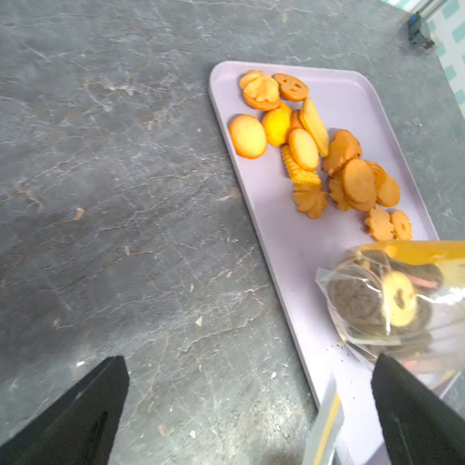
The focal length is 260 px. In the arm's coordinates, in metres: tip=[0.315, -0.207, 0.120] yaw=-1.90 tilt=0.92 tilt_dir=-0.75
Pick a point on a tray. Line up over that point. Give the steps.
Tray: at (304, 244)
Spot straight below the gripper: (176, 349)
Gap right in the picture: about 0.119 m
Gap up in the picture: about 0.085 m
Picture right, in the arm's axes = (cos(yaw), sin(yaw)) = (cos(-1.90), sin(-1.90)) = (-0.323, -0.946)
Picture up, in the arm's axes = (-sin(yaw), cos(yaw)) = (0.946, -0.323)
Move = gap right * picture right + gap up * picture up = 0.119 * (-0.323, -0.946) + 0.085 * (0.946, -0.323) = (0.042, -0.140) m
New position = tip + move = (0.315, -0.207) + (0.042, -0.140) = (0.357, -0.347) m
Length of the move = sqrt(0.042^2 + (-0.140)^2) = 0.146 m
Already lined up (within 0.02 m)? 0.146 >= 0.02, so no
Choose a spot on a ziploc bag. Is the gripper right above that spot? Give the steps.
Ziploc bag: at (451, 305)
Spot straight below the gripper: (176, 349)
Gap right in the picture: about 0.140 m
Gap up in the picture: about 0.024 m
Picture right, in the arm's axes = (cos(yaw), sin(yaw)) = (cos(-1.90), sin(-1.90)) = (-0.323, -0.946)
Picture up, in the arm's axes = (-sin(yaw), cos(yaw)) = (0.946, -0.323)
Move = gap right * picture right + gap up * picture up = 0.140 * (-0.323, -0.946) + 0.024 * (0.946, -0.323) = (-0.023, -0.140) m
New position = tip + move = (0.315, -0.207) + (-0.023, -0.140) = (0.292, -0.347) m
Length of the move = sqrt((-0.023)^2 + (-0.140)^2) = 0.142 m
Lined up (within 0.02 m)? 0.142 >= 0.02, so no
